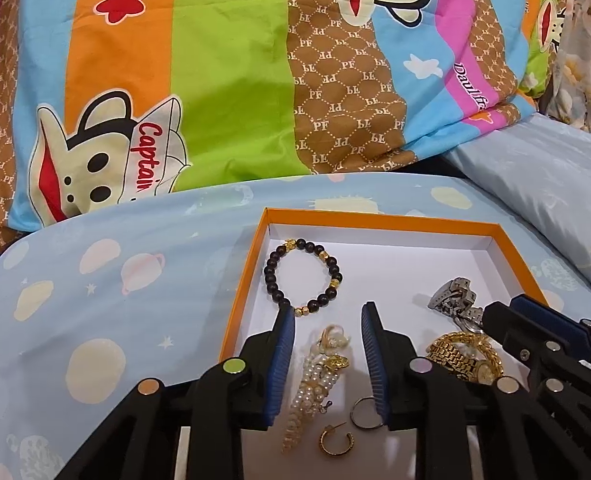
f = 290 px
**Which sits further from the lens, the spot at (410, 140) or the spot at (172, 102)? Answer in a sentence.**
The spot at (410, 140) is the more distant one.

**Is the spot at (541, 348) nearer to the point the photo was taken from than the spot at (257, 220)? Reply YES or NO.**
YES

**The spot at (541, 348) from the spot at (362, 112), distance? Roughly is fine. Tell me briefly.**
Looks like 12 in.

**Depth estimate for the spot at (222, 146), please. Roughly is fine. Answer in a sentence.**
It's about 12 in away.

**Report the point-to-point distance between the spot at (257, 220) and the spot at (222, 146). Roughly is fine. Tell me briefly.**
About 5 in apart.

